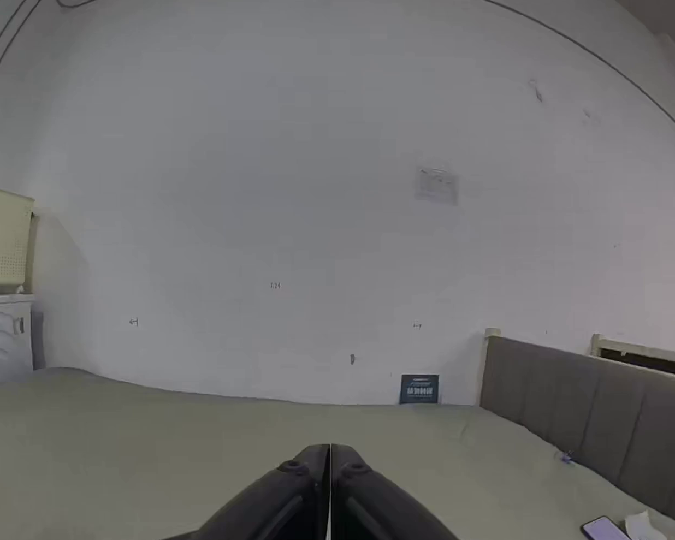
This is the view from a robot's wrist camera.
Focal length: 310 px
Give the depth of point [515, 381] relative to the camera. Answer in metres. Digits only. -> 0.960
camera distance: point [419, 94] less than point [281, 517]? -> nope
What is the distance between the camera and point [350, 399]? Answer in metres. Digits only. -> 1.224
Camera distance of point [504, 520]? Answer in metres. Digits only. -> 0.407
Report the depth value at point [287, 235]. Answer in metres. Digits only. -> 1.269
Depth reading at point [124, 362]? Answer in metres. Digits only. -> 1.143
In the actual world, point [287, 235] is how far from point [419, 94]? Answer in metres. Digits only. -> 0.971
